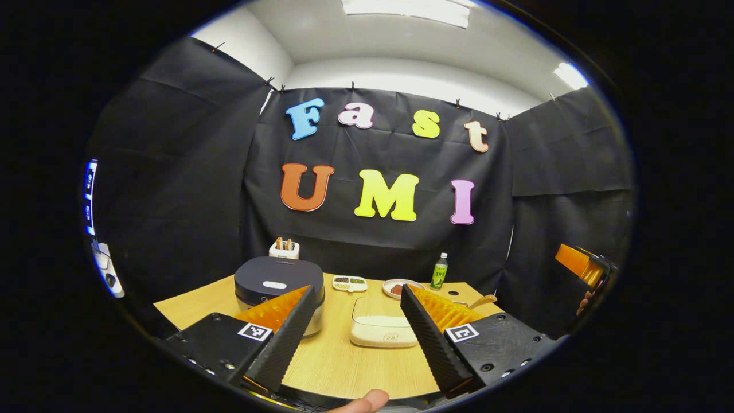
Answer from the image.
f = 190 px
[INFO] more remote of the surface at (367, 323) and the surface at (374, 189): surface at (374, 189)
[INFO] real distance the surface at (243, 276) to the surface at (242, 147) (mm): 905
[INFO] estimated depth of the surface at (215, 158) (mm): 701
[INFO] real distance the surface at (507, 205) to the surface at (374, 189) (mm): 810
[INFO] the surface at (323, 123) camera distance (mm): 998
